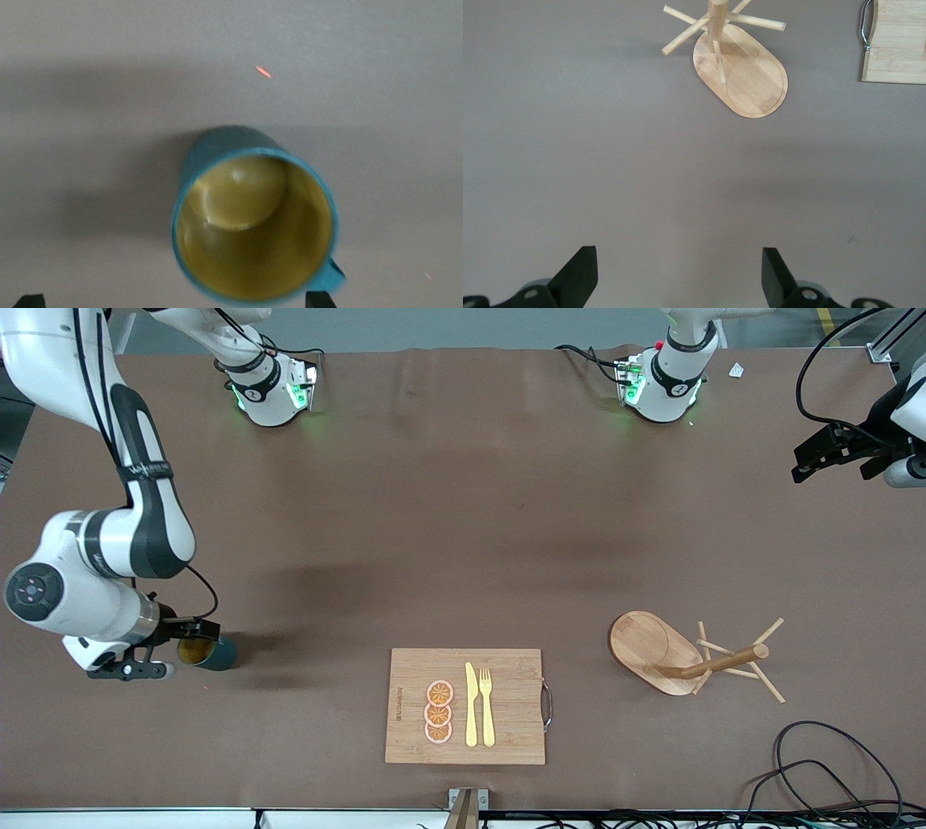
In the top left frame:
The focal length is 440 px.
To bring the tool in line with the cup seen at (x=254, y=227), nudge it right.
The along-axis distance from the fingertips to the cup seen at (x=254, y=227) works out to 0.14 meters.
